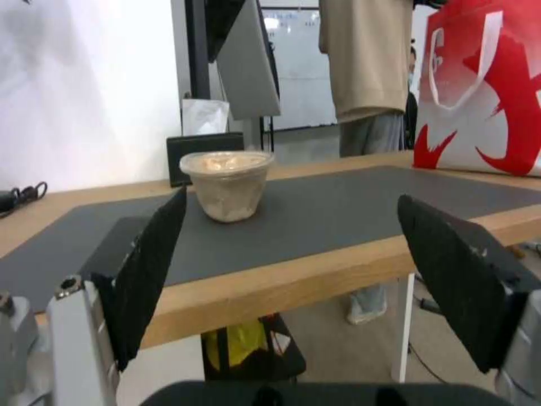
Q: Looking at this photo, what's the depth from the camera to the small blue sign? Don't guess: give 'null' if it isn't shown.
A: null
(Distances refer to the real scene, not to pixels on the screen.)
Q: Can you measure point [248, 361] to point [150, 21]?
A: 104 cm
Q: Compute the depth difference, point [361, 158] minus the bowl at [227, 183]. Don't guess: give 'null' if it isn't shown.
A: 57 cm
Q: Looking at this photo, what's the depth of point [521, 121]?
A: 51 cm
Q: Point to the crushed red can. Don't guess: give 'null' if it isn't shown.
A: null
